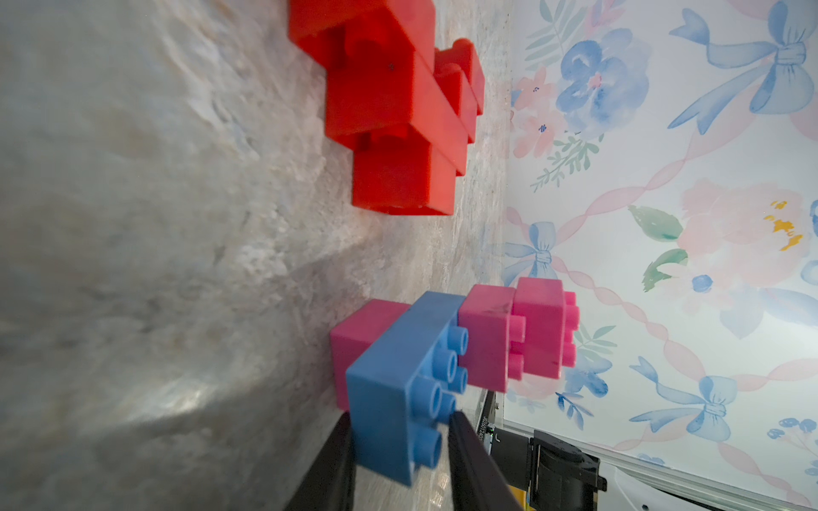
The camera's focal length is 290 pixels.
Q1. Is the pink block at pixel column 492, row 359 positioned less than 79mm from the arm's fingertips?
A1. Yes

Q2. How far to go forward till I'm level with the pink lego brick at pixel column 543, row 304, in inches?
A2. 1.2in

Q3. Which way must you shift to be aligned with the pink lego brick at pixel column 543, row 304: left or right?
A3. Right

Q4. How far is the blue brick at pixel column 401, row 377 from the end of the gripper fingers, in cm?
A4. 3.1cm

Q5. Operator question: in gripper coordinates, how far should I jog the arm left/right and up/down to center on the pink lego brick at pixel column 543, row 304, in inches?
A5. 2.1in to the right, then 0.9in up

